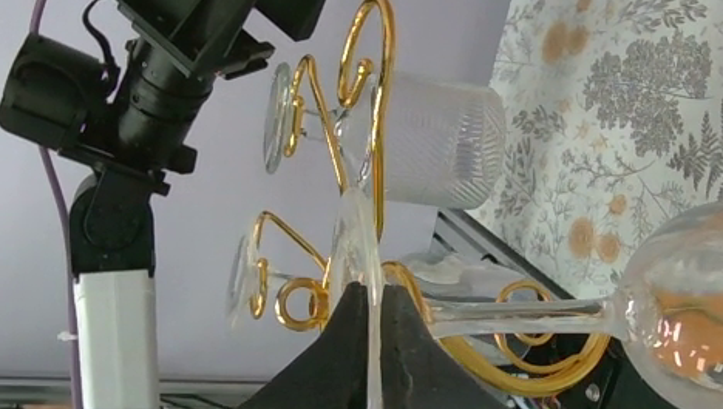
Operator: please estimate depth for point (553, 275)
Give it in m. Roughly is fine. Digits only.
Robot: 0.67
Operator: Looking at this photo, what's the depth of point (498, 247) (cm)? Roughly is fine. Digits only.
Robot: 77
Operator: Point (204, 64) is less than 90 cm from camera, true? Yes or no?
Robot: yes
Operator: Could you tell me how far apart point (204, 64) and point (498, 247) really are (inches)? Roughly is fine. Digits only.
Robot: 19
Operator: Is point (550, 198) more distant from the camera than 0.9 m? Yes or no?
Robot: no
